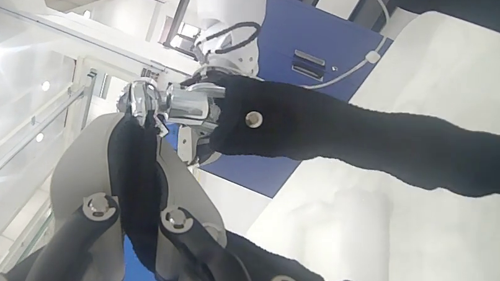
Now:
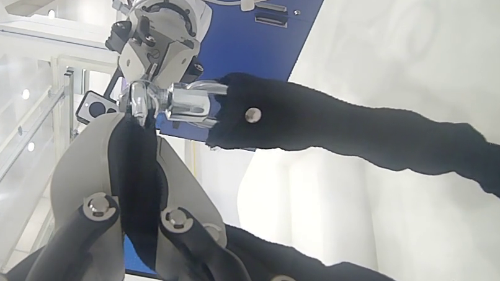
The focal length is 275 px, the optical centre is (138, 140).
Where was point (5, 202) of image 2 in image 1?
[3, 186]
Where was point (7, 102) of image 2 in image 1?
[25, 89]
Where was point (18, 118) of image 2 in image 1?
[34, 108]
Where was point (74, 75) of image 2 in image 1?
[97, 77]
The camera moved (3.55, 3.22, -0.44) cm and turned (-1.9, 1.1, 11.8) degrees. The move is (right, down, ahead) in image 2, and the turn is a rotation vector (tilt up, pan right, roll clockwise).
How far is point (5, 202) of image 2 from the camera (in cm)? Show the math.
In image 1: (3, 186)
Lens distortion: small
Corrected for the turn = (3, 186) rotated by (1.9, -1.1, -11.8) degrees = (9, 204)
Disparity in x = 9 - 5 = 4 px, too small to triangulate
Depth by eye: about 436.2 cm
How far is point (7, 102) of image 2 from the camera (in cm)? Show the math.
In image 1: (25, 89)
Lens distortion: small
Corrected for the turn = (25, 89) rotated by (1.9, -1.1, -11.8) degrees = (9, 104)
Disparity in x = 9 - 7 = 2 px, too small to triangulate
Depth by eye: about 418.7 cm
